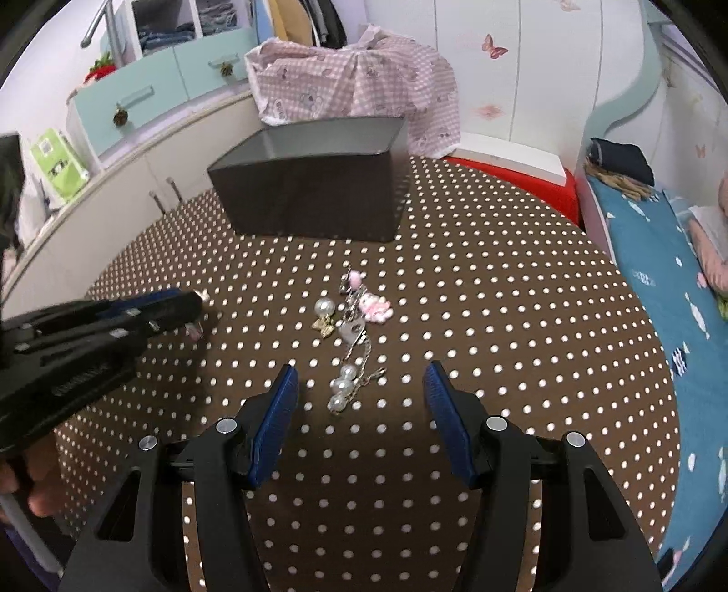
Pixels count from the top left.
The distance between the lens and point column 134, row 311 is 10 centimetres.
When point column 416, row 305 and point column 448, row 356 are compared by camera distance, the farther is point column 416, row 305.
From the lens, point column 294, row 534 is about 9 centimetres away.
In this image, the depth of point column 334, row 261 is roughly 19 centimetres.
Seen from the camera, point column 577, row 197 lies at a depth of 95 centimetres.
The distance from the camera to point column 347, row 400 is 13 centimetres.
The actual distance between point column 448, row 356 and point column 334, row 261 is close to 10 centimetres.
